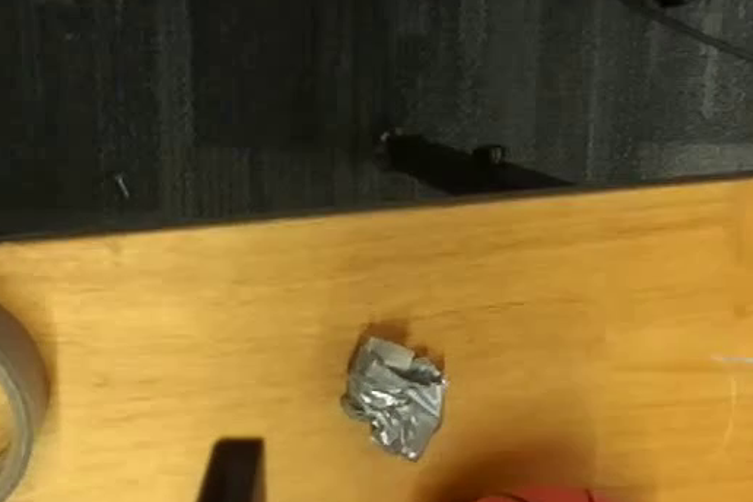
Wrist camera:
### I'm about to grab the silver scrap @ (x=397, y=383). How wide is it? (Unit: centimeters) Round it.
5 cm.

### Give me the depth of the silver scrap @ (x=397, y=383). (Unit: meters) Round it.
0.47 m.

